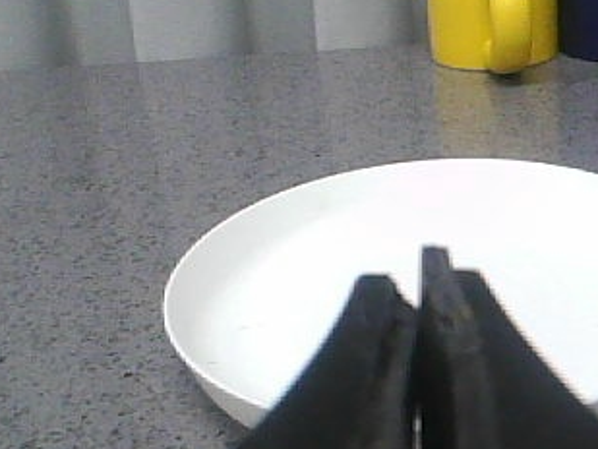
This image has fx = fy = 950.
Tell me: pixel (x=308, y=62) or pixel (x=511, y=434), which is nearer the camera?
pixel (x=511, y=434)
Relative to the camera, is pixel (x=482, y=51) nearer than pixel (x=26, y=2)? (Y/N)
Y
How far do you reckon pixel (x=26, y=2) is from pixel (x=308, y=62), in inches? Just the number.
8.8
